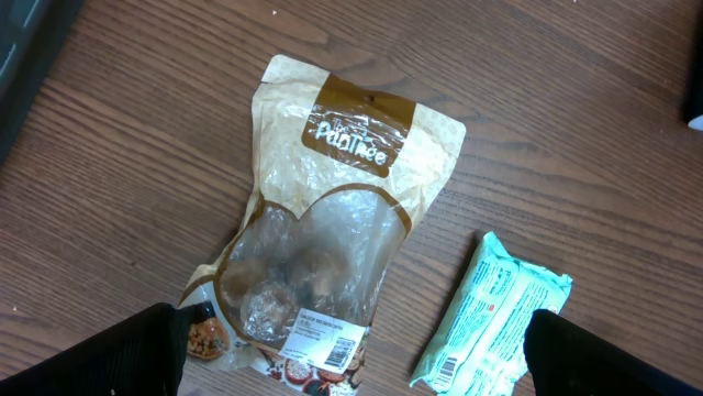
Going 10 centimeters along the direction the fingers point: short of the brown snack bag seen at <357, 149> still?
yes
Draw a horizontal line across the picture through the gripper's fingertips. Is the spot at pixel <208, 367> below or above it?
below
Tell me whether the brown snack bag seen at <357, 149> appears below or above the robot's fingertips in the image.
above
